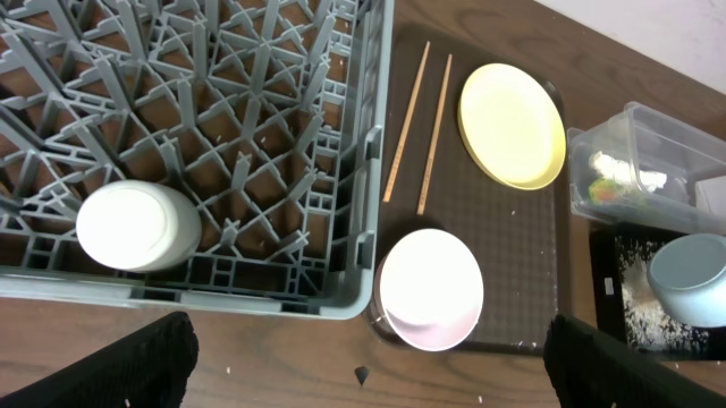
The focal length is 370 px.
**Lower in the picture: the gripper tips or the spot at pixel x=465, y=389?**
The spot at pixel x=465, y=389.

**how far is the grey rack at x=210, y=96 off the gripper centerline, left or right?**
6.1 inches left.

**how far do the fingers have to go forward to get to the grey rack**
11.9 inches.

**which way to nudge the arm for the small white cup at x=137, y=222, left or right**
Left.

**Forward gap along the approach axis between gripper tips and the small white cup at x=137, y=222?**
5.2 inches.

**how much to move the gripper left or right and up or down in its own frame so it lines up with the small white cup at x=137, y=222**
5.7 inches left / 1.6 inches down.

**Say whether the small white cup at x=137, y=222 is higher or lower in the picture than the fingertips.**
Higher.

